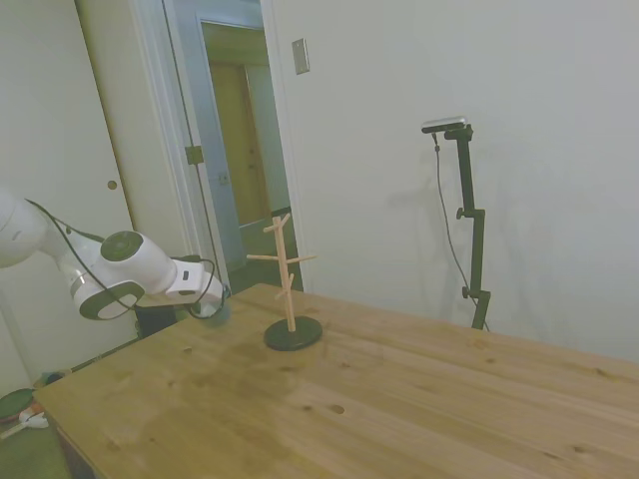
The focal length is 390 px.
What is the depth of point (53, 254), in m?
0.717
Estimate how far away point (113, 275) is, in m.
0.692
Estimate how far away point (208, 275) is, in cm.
85.1
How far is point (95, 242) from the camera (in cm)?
76.2
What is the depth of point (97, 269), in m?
0.692
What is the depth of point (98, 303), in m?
0.691
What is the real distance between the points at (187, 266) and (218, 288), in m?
0.087
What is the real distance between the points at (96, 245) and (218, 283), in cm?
25.1
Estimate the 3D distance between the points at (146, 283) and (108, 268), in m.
0.077
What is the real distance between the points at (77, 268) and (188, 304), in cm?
26.3
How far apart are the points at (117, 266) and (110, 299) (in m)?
0.063
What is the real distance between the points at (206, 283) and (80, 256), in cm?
23.8
